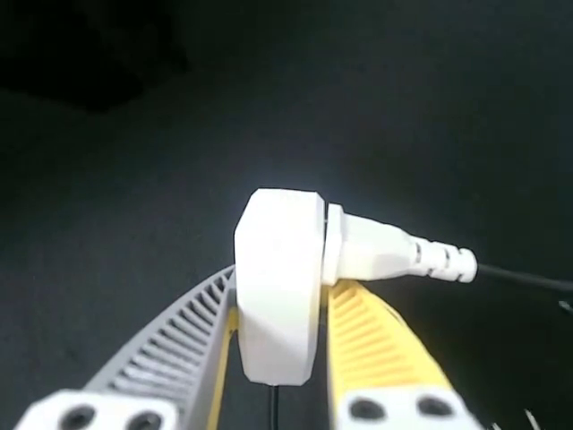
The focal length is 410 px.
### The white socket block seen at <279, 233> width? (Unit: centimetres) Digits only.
2.0

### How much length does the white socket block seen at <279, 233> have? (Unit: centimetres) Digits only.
5.3

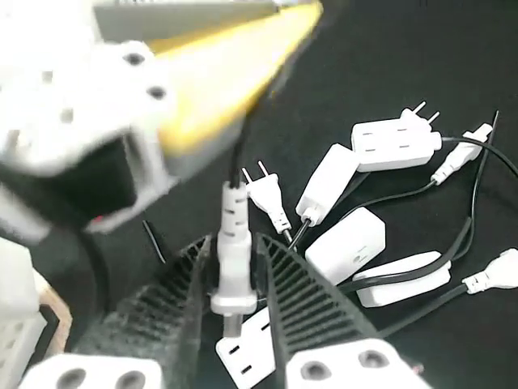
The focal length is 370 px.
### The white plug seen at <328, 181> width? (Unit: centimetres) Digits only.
2.2

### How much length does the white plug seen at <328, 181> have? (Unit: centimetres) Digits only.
5.5

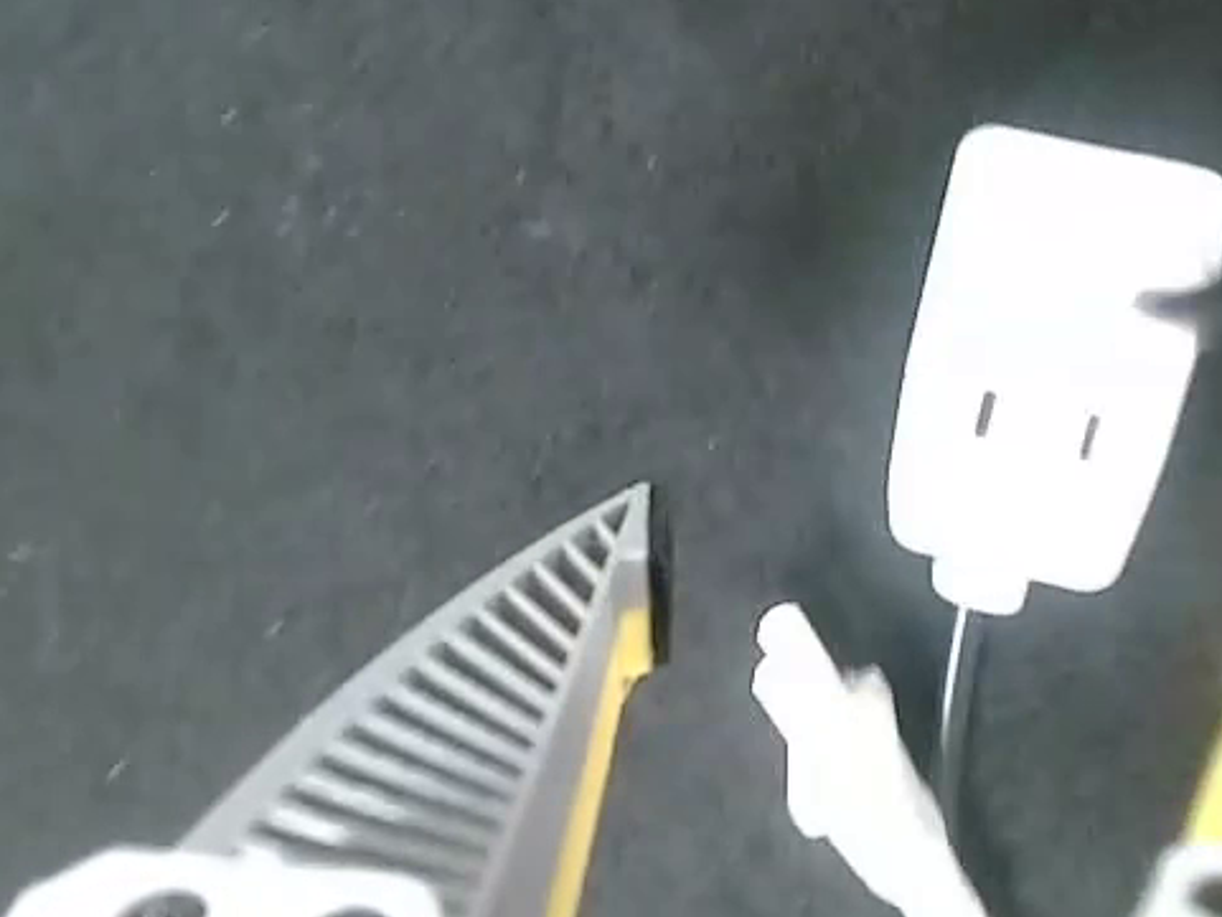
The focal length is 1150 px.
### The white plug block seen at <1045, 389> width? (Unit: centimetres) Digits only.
3.0

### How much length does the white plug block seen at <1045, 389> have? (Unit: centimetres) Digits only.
5.9

